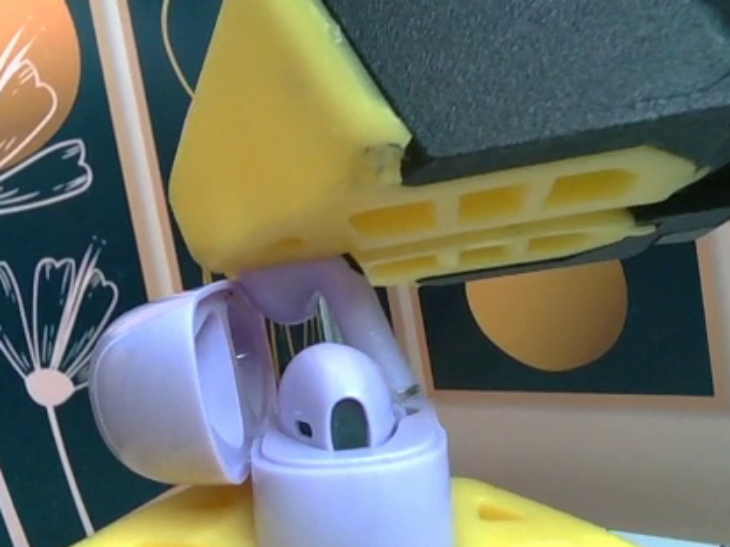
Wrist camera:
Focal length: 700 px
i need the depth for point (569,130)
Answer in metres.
Roughly 0.06 metres.
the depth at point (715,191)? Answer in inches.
Roughly 4 inches.
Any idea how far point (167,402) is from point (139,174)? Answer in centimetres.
Roughly 63 centimetres.
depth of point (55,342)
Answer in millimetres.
Roughly 574 millimetres.
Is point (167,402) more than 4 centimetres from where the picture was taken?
Yes.
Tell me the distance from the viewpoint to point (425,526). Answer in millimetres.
Roughly 65 millimetres.
